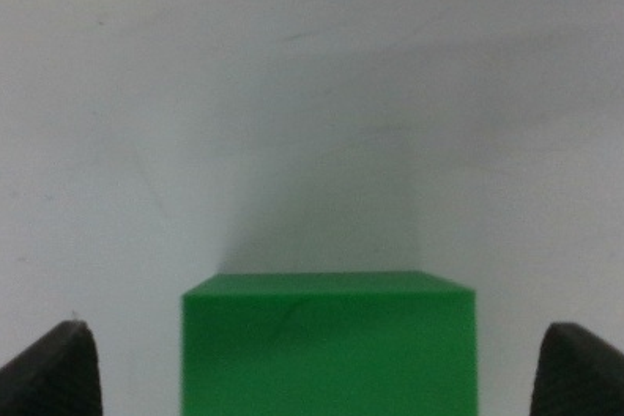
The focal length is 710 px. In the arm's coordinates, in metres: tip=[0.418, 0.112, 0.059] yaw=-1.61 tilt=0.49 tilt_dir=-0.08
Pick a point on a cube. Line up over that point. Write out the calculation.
Cube: at (325, 372)
Going straight down, the gripper lands at: (309, 388)
Gap right in the picture: about 0.002 m
Gap up in the picture: about 0.003 m
Picture right, in the arm's axes = (cos(yaw), sin(yaw)) = (cos(-1.61), sin(-1.61)) = (-0.039, -0.999)
Picture up, in the arm's axes = (-sin(yaw), cos(yaw)) = (0.999, -0.039)
Move = gap right * picture right + gap up * picture up = 0.002 * (-0.039, -0.999) + 0.003 * (0.999, -0.039) = (0.003, -0.002) m
Goal = tip + move = (0.418, 0.112) + (0.003, -0.002) = (0.421, 0.110) m
Length of the move = sqrt(0.003^2 + (-0.002)^2) = 0.004 m
Lined up before moving (within 0.02 m)? 0.004 < 0.02, so yes
